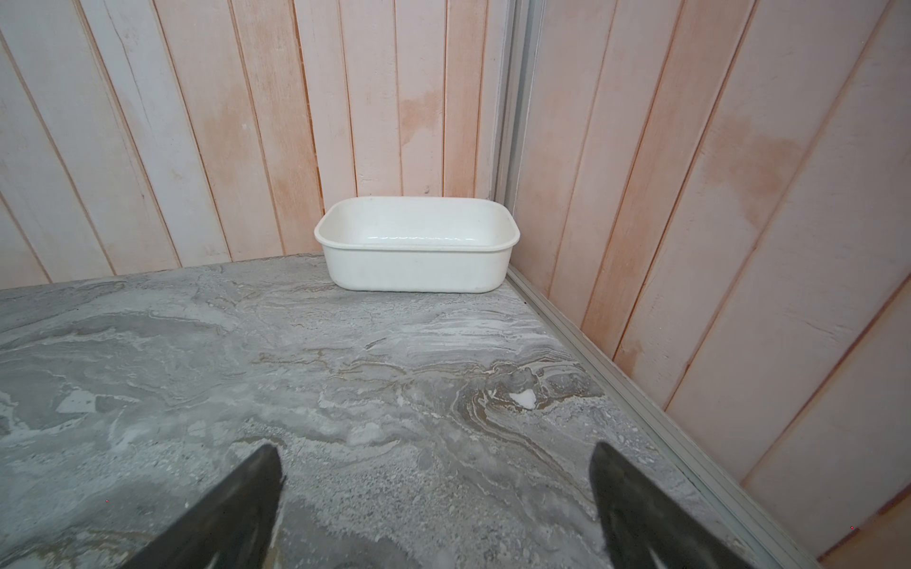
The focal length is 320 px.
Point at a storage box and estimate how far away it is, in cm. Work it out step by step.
Location: (419, 269)
Endpoints: (317, 242), (514, 246)
Span in pixels = √((514 - 317)² + (246 - 242)²) = 197 px
Actual span ≈ 22.1 cm
Distance from the camera = focal length · actual span / span in pixels = 320 · 22.1 / 197 = 35.9 cm
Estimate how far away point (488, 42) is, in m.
0.431
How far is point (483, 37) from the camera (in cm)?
42.6
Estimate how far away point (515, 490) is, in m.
0.207
